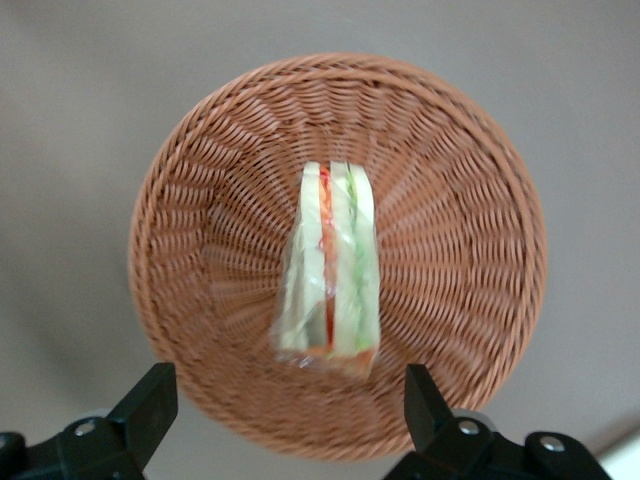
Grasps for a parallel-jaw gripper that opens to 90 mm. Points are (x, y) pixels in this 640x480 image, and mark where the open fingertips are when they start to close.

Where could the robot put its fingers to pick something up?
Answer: [[281, 278], [396, 292]]

